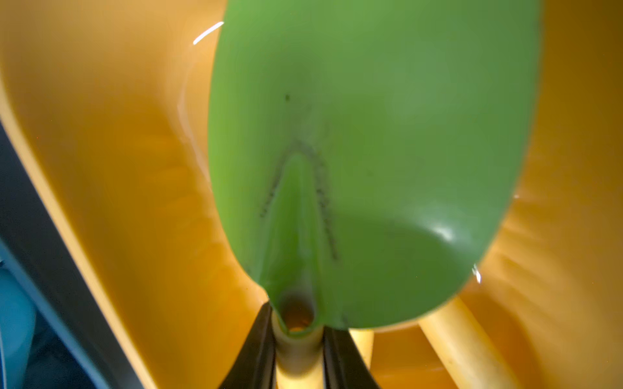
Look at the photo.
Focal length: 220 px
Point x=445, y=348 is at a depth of 0.10m.
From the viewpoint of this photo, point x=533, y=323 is 0.10m away.
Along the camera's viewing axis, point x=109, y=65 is 0.09m out.
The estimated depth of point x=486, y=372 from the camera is 0.09m.
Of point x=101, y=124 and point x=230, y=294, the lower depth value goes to point x=101, y=124.
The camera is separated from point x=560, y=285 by 0.08m.
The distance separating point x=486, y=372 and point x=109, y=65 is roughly 0.20m.
